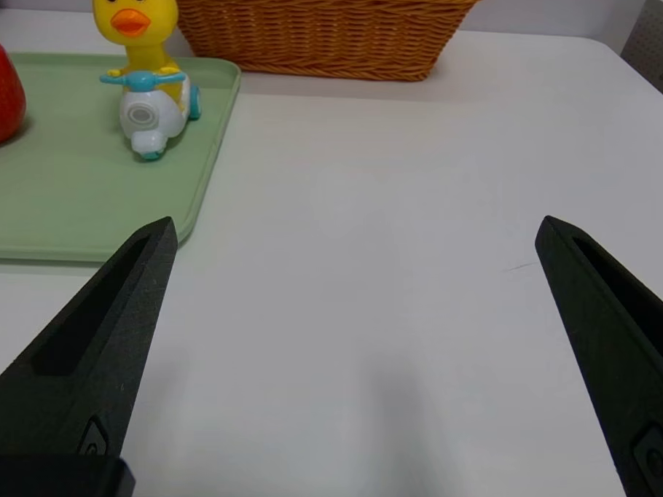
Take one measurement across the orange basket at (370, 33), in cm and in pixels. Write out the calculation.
True size ≈ 23.9 cm
Edge pixels: (183, 33), (452, 33)
Size in the image = 452 − 183 = 269 px
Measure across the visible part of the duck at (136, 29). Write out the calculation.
True size ≈ 4.5 cm
Edge pixels: (99, 31), (173, 29)
Size in the image = √((173 − 99)² + (31 − 29)²) = 74 px
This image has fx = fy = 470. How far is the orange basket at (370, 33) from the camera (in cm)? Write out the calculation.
Depth = focal length × true size / size in the image = 470 × 23.9 / 269 = 41.8 cm
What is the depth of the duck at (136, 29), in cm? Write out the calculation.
Depth = focal length × true size / size in the image = 470 × 4.5 / 74 = 28.6 cm
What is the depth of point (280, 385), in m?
0.209
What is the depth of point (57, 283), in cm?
24.9
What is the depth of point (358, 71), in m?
0.444
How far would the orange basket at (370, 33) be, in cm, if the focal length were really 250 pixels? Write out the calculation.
Depth = focal length × true size / size in the image = 250 × 23.9 / 269 = 22.2 cm
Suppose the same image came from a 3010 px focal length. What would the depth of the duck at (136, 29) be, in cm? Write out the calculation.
Depth = focal length × true size / size in the image = 3010 × 4.5 / 74 = 183.0 cm
